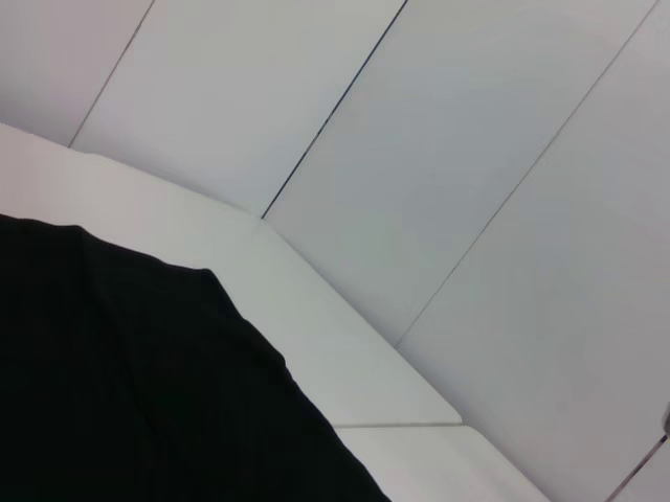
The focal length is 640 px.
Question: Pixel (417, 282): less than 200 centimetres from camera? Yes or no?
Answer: yes

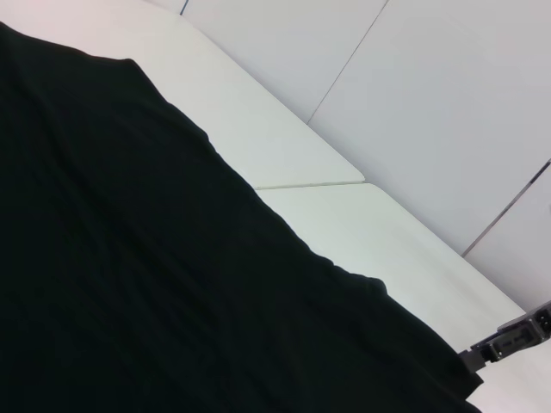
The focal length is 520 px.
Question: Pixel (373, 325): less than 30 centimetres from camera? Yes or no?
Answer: no

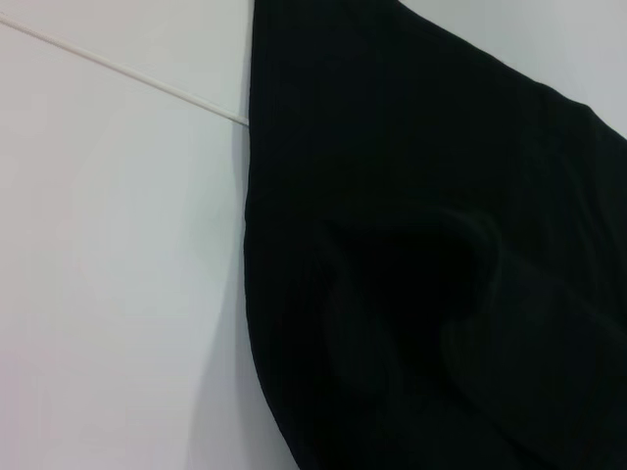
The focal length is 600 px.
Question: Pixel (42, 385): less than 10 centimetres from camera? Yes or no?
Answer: no

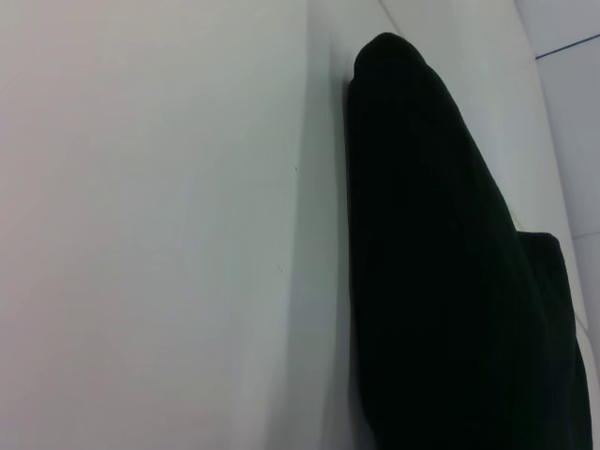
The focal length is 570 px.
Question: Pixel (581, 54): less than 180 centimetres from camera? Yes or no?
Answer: yes

